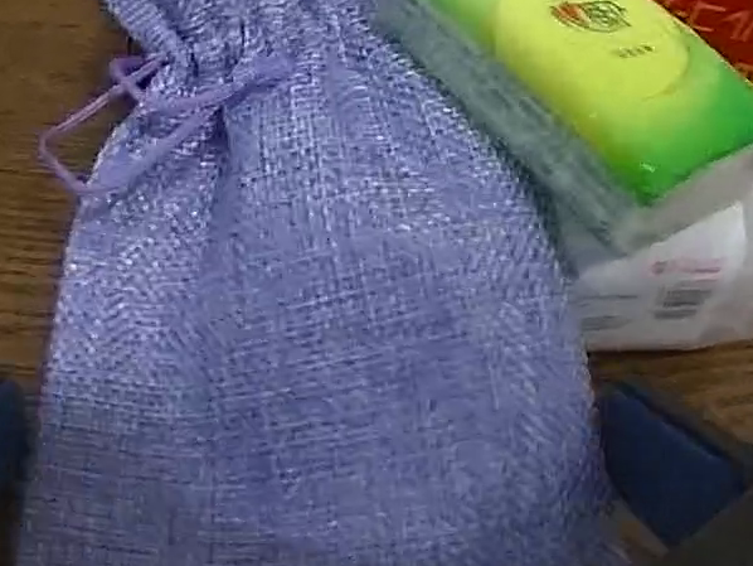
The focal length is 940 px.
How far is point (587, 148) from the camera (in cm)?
13.9
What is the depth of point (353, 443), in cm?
13.8
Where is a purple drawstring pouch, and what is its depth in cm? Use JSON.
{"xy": [314, 416], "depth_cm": 14.0}
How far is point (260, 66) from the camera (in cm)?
16.3
